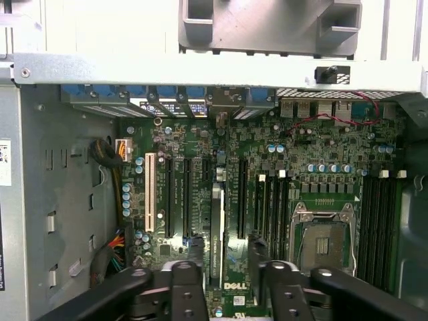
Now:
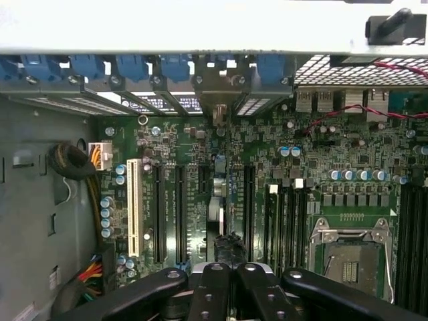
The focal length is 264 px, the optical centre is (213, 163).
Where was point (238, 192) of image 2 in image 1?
[234, 181]
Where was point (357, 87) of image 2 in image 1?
[327, 100]
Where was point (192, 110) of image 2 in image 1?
[198, 114]
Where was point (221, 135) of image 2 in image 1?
[221, 134]
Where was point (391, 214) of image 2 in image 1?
[355, 199]
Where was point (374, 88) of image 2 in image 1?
[340, 100]
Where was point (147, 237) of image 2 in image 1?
[160, 216]
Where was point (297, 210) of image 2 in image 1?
[281, 196]
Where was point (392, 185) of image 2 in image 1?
[357, 177]
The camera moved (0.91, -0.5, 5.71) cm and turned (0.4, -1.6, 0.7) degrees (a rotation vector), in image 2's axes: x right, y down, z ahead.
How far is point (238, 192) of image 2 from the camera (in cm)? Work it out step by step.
In image 1: (234, 181)
Lens distortion: small
With the camera's turn undone = (234, 181) rotated by (-0.4, 1.6, -0.7) degrees = (242, 183)
Parallax in y = 183 − 192 = -9 px, too small to triangulate
Estimated depth ≈ 23.9 cm
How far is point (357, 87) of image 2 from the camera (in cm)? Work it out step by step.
In image 1: (327, 100)
Lens distortion: small
With the camera's turn undone = (327, 100) rotated by (-0.4, 1.6, -0.7) degrees = (335, 100)
Parallax in x = 335 − 357 = -22 px
Pixels from centre = 335 − 213 = 122 px
Depth = (focal length × move right − pixels from centre × move ahead) / parallax = (264 × 0.91 − 122 × 5.71) / (-22) = (240.24 − 696.62) / (-22) = -456.38 / (-22) = 20.7 cm
